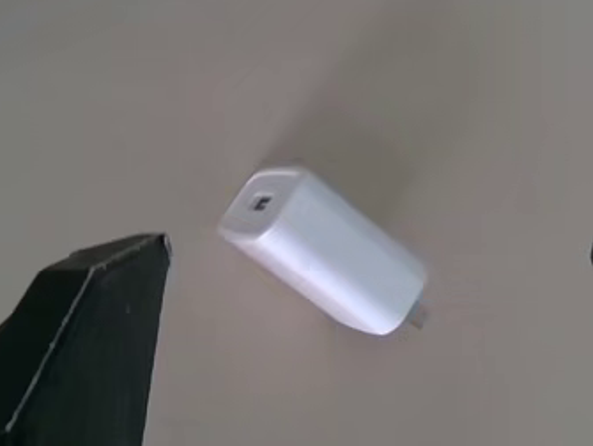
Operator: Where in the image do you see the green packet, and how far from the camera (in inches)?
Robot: I'd need a view that shows the green packet, and this one doesn't.
